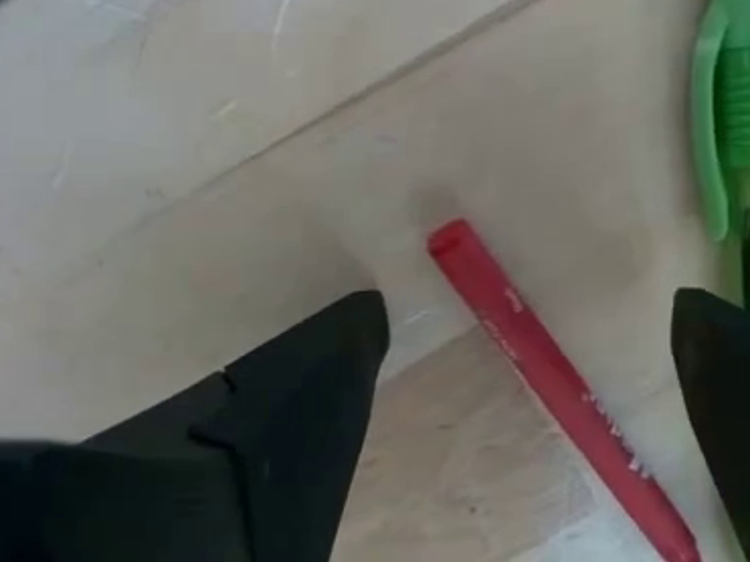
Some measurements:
> If a waterline drawn on the image rose steadily from its bottom edge, which of the green marker at pixel (742,41) or the red marker at pixel (478,279) would it reach last?
the green marker
> If the photo were rotated 180 degrees, would the green marker at pixel (742,41) be to the right or left of the red marker at pixel (478,279)?
left
> Which way should the wrist shift in the image, left or right, to go from hovering above the green marker at pixel (742,41) to hovering above the red marker at pixel (478,279)?
left
